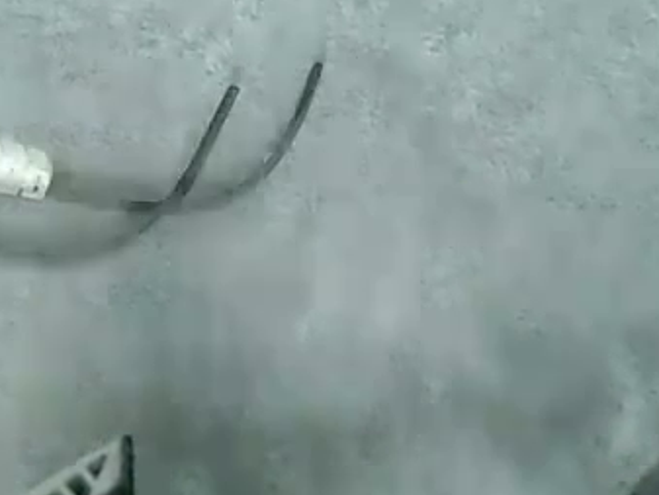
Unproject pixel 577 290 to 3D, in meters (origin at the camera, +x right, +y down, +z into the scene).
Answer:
(0.063, 0.011, 0.238)

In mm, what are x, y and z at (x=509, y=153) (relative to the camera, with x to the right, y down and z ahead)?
(46, -24, 239)

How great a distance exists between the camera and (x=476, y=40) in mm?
244

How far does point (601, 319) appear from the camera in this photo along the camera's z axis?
23.8 cm

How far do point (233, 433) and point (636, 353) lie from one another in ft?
0.365

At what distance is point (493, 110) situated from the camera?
0.790ft

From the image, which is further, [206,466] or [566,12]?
[566,12]

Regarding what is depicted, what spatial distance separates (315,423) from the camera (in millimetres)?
200

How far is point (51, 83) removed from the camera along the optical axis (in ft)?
0.638

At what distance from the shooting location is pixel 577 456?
226 millimetres

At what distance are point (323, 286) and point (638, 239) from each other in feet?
0.302

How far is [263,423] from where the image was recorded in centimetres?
19.5

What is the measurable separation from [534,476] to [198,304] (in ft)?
0.304

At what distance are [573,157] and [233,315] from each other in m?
0.106

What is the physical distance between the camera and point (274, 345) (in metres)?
0.201

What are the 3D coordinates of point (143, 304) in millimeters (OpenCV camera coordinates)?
(-41, 12, 191)

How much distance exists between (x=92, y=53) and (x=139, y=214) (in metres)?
0.039

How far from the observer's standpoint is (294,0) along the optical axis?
0.737 ft

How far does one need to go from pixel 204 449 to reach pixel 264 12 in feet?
0.349
